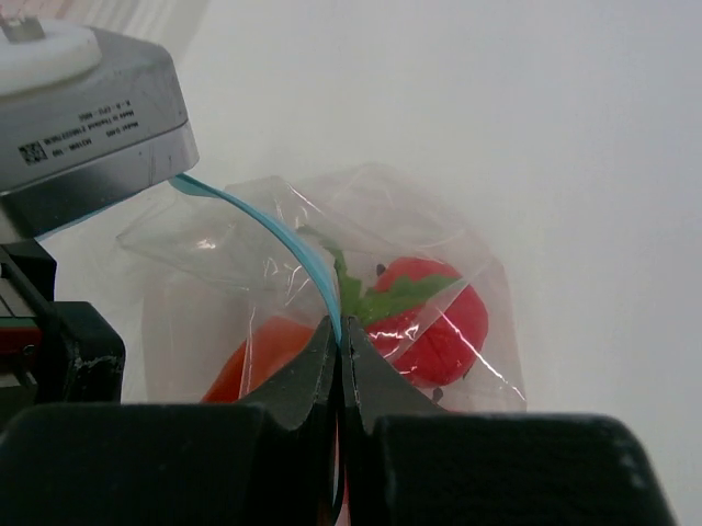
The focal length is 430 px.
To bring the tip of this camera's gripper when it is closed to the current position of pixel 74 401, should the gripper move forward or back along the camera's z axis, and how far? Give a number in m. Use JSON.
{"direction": "back", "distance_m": 0.061}

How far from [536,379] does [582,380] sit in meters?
0.03

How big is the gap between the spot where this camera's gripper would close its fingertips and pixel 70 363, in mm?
82

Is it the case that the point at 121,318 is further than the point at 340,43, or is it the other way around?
the point at 340,43

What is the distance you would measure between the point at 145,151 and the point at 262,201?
7.43 inches

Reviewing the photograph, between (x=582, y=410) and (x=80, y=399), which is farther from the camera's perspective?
(x=582, y=410)

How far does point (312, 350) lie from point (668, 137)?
337 millimetres

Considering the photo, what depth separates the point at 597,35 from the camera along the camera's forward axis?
33.8 cm

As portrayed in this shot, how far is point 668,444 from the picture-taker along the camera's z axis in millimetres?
247

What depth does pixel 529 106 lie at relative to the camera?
0.31 meters

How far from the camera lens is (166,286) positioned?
0.855 ft

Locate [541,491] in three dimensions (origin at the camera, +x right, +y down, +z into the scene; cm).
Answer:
(1.3, 1.6, 3.0)

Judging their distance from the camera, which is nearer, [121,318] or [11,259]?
[11,259]

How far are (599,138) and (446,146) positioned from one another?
0.11m

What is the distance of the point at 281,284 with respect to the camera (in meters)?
0.26

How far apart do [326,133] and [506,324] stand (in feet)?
0.57

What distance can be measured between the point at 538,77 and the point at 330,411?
331mm

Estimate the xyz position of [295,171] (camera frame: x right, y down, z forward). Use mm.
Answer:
(-37, -64, 287)

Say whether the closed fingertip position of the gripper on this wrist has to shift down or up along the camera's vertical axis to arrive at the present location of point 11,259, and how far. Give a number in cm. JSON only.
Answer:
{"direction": "up", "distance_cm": 2.2}

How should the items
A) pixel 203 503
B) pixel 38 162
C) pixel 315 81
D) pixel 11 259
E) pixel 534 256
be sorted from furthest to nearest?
pixel 315 81
pixel 534 256
pixel 11 259
pixel 38 162
pixel 203 503

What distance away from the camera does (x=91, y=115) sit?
0.264 feet

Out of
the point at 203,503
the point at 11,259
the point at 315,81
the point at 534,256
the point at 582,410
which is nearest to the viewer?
the point at 203,503

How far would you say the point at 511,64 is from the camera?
1.063 feet

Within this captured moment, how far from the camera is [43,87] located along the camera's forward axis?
74mm

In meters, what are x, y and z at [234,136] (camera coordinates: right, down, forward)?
(-0.080, -0.089, 0.293)

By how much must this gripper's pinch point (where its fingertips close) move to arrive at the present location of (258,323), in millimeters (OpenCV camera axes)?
(-51, 13, 104)

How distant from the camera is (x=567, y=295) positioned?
271mm
